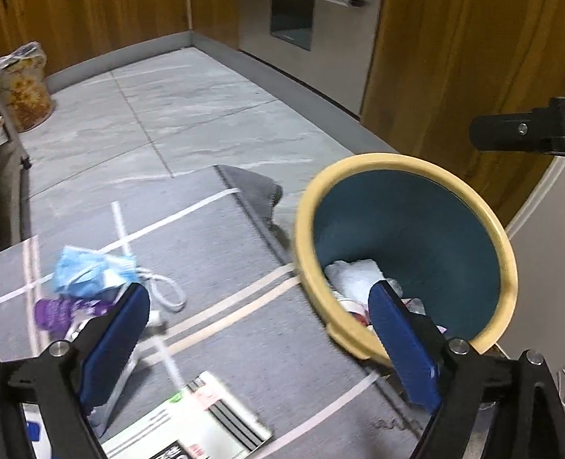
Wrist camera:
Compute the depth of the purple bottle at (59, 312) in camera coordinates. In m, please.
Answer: 0.199 metres
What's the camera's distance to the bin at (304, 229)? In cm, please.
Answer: 27.0 centimetres
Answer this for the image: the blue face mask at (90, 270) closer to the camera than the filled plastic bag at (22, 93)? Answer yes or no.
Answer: Yes
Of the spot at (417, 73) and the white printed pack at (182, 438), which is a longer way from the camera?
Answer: The spot at (417, 73)
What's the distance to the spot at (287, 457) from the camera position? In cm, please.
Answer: 17.7 centimetres
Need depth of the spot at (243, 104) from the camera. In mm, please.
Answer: 901 millimetres
